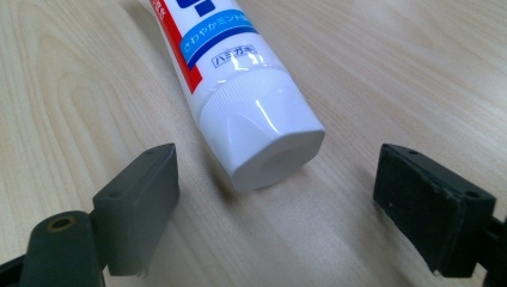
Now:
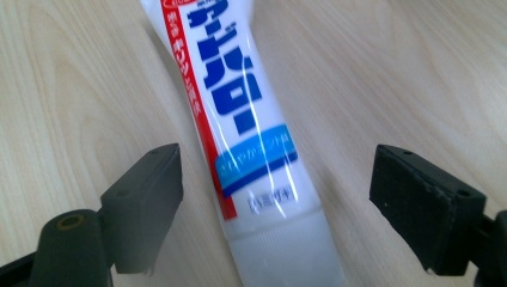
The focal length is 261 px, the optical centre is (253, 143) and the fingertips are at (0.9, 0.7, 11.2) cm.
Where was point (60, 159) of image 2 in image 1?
[35, 107]
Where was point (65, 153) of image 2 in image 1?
[40, 102]
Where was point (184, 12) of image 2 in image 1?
out of view
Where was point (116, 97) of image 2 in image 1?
[95, 55]
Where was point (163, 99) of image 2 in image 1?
[140, 53]
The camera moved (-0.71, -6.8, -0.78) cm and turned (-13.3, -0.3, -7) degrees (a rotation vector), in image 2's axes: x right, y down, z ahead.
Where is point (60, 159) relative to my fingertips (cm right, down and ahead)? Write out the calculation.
In image 1: (35, 107)
Lens distortion: small
Without the rotation = (35, 107) rotated by (13.3, 0.3, 7) degrees = (31, 13)
Shift in y = 13 - 159 = -146 px
Pixels from centre = 13 - 143 = -130 px
Depth = (focal length * move down - pixels from centre * move ahead) / shift = (261 * (-6.8) - (-130) * (-0.78)) / (-146) = (-1774.8 - 101.4) / (-146) = -1876.2 / (-146) = 12.9 cm
Right of the camera = (x - centre x) * depth / focal length = (60 - 253) * 12.9 / 261 = -9.5 cm
Down from the camera = (y - centre y) * depth / focal length = (159 - 143) * 12.9 / 261 = 0.8 cm
From the fingertips = (right, down, depth) - fingertips = (-9.5, 0.8, 12.9) - (0.9, 0.7, 11.2) = (-10.4, 0.1, 1.7) cm
Between the fingers? no
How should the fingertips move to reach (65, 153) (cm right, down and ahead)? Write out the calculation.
In image 1: (40, 102)
Lens distortion: small
Without the rotation = (40, 102) rotated by (13.3, 0.3, 7) degrees = (36, 8)
Shift in y = 8 - 153 = -145 px
Pixels from centre = 8 - 143 = -135 px
Depth = (focal length * move down - pixels from centre * move ahead) / shift = (261 * (-6.8) - (-135) * (-0.78)) / (-145) = (-1774.8 - 105.3) / (-145) = -1880.1 / (-145) = 13.0 cm
Right of the camera = (x - centre x) * depth / focal length = (65 - 253) * 13.0 / 261 = -9.4 cm
Down from the camera = (y - centre y) * depth / focal length = (153 - 143) * 13.0 / 261 = 0.5 cm
From the fingertips = (right, down, depth) - fingertips = (-9.4, 0.5, 13.0) - (0.9, 0.7, 11.2) = (-10.3, -0.2, 1.8) cm
Between the fingers? no
